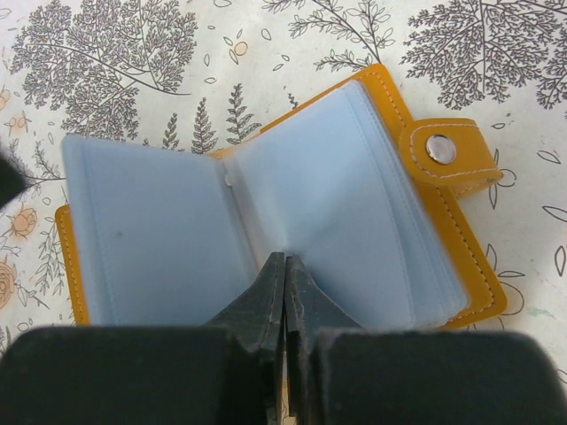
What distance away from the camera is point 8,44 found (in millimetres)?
267

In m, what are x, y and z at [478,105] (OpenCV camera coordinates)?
(0.072, -0.039, 0.140)

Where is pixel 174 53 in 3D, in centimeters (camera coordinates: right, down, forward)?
(-5.8, -8.4, 20.4)

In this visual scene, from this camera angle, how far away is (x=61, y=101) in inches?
9.16

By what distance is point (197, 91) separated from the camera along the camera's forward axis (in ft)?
0.63

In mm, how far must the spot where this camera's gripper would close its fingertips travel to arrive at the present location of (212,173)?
49

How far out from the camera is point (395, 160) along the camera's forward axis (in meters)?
0.13

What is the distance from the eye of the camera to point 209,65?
19.3cm

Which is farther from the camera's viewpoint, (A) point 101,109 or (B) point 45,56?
(B) point 45,56

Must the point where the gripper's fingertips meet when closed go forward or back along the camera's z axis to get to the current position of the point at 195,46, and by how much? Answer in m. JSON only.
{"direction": "forward", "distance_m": 0.050}

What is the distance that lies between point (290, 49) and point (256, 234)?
8.7cm

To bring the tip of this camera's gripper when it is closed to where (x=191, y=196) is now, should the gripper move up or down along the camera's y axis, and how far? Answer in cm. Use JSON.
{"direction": "up", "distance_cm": 2.6}

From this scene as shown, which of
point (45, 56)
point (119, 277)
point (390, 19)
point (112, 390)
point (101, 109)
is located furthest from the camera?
point (45, 56)

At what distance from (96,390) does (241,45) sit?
18.4 cm

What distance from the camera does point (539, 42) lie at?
5.38 inches

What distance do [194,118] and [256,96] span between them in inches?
1.35

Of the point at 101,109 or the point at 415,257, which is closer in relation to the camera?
the point at 415,257

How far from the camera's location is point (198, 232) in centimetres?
14.3

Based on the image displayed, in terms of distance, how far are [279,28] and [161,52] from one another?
0.07 metres

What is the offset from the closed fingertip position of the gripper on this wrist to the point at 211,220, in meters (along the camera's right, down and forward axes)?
(-0.029, -0.017, 0.001)

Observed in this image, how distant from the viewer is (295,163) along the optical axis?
0.498 ft

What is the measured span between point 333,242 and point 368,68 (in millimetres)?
71

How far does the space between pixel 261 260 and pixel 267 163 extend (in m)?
0.04

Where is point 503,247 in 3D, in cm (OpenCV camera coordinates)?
(7.5, 1.2, 12.9)

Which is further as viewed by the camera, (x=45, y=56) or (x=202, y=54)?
(x=45, y=56)

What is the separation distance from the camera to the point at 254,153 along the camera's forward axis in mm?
163

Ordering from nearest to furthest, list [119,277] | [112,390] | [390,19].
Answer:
[112,390]
[119,277]
[390,19]
